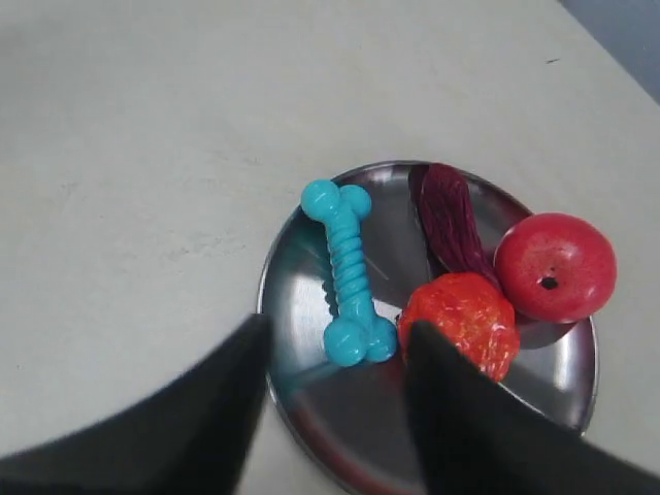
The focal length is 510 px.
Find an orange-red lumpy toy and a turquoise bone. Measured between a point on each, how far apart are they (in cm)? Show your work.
Orange-red lumpy toy: pixel (464, 320), depth ≈ 33.2 cm
Turquoise bone: pixel (347, 272), depth ≈ 35.7 cm
Difference in the image plane ≈ 8.1 cm
Depth difference = 35.7 - 33.2 = 2.5 cm
Total distance = sqrt(difference in the image plane^2 + depth difference^2) = sqrt(8.1^2 + 2.5^2) = 8.5 cm
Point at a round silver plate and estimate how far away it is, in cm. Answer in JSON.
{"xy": [309, 309], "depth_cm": 37.1}
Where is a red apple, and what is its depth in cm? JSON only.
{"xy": [555, 266], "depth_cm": 35.7}
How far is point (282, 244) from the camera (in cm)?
38.0
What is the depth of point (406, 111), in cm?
48.1
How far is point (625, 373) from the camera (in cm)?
42.1
